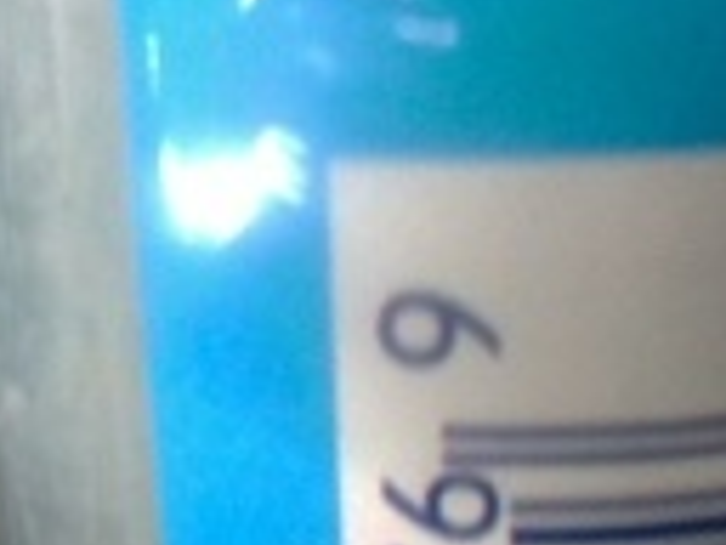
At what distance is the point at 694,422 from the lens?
0.181 ft

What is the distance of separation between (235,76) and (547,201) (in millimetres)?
14

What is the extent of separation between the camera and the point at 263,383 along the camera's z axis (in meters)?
0.06

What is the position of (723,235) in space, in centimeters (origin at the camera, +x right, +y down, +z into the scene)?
(1.5, -0.2, 5.3)

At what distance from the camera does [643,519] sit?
5.6cm

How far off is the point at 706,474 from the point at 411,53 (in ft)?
0.08

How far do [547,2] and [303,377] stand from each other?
0.75 inches

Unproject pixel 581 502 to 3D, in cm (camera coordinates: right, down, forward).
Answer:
(1.0, 1.0, 5.5)

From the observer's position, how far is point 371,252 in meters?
0.05

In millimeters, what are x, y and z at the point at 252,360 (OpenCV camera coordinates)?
(-5, 4, 55)

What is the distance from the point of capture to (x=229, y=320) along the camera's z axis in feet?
0.18

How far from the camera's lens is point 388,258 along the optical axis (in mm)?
52

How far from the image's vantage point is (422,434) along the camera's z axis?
5.4 cm

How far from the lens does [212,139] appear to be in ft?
0.17

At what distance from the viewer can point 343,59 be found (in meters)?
0.05
